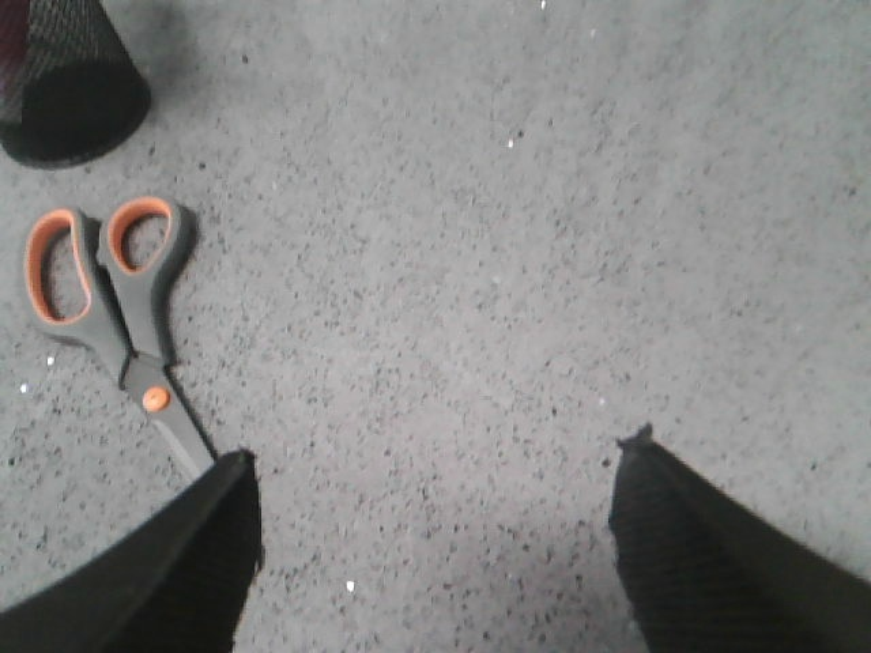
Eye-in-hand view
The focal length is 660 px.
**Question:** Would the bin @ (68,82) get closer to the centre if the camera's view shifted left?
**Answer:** yes

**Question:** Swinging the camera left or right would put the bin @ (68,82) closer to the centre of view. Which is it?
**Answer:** left

